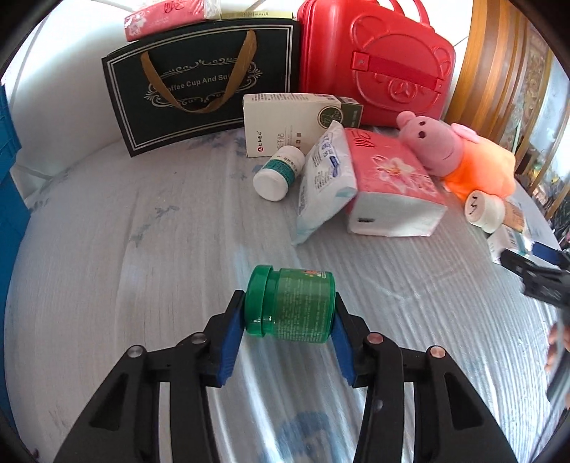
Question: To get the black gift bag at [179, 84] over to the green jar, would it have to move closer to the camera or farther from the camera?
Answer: Closer.

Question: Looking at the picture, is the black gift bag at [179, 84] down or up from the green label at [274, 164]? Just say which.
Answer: Up.

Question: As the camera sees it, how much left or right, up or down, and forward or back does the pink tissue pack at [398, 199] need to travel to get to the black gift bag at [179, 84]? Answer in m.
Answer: Left by 0.232 m, up by 0.179 m, forward by 0.058 m.

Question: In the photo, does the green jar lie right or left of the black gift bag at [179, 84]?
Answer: Right.

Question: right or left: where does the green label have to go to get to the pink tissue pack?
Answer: Right.

